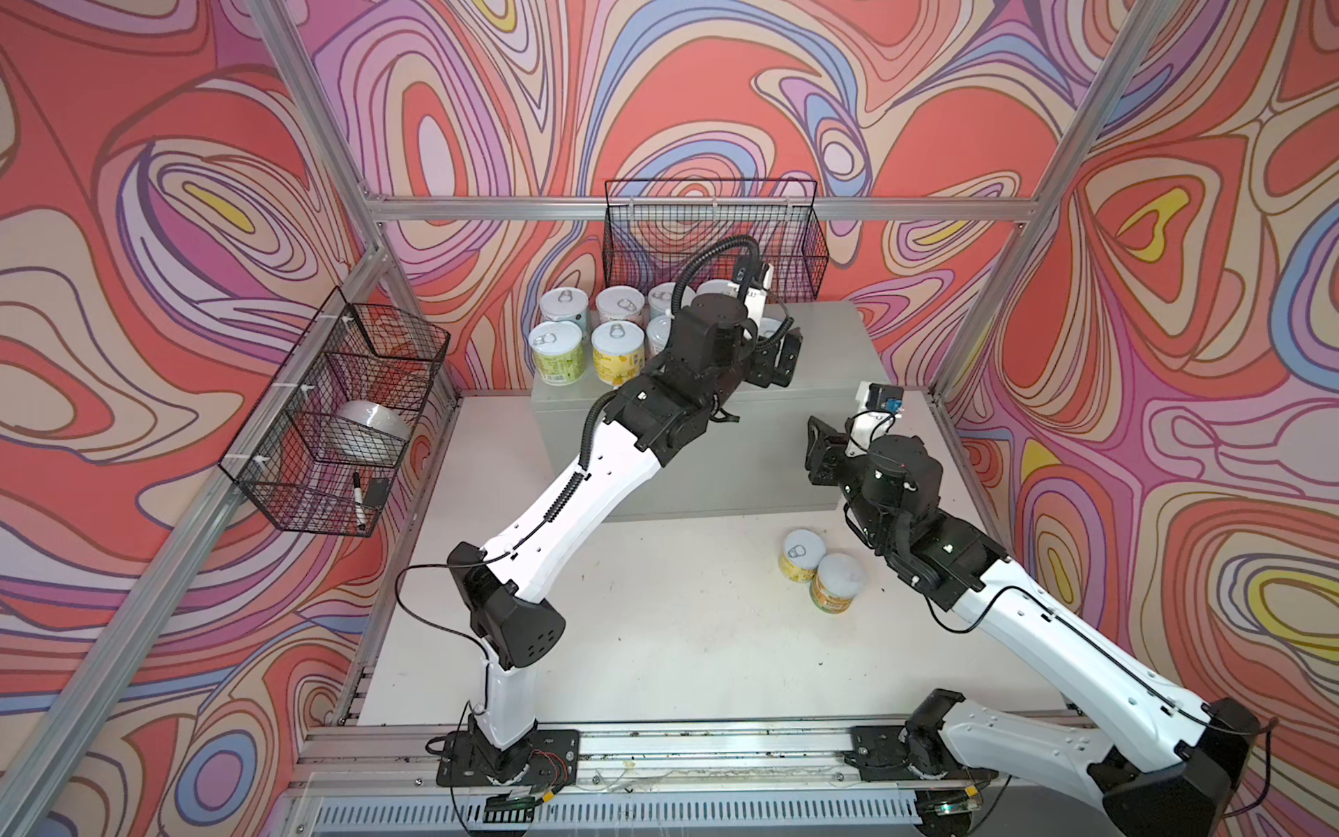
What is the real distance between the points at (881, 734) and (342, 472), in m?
0.89
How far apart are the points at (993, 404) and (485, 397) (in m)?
1.16
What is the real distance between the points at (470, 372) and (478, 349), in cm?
7.6
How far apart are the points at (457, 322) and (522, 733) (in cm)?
83.8
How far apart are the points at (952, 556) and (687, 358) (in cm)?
32.6
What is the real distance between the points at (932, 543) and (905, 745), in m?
0.41
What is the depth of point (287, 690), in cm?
73.2
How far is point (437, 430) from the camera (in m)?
1.22
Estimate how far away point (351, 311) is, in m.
0.83
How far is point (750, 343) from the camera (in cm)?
60.0
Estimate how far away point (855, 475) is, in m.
0.60
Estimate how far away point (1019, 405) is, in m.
1.00
